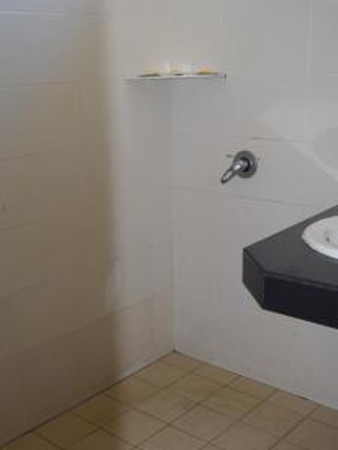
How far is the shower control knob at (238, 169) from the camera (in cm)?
239.3
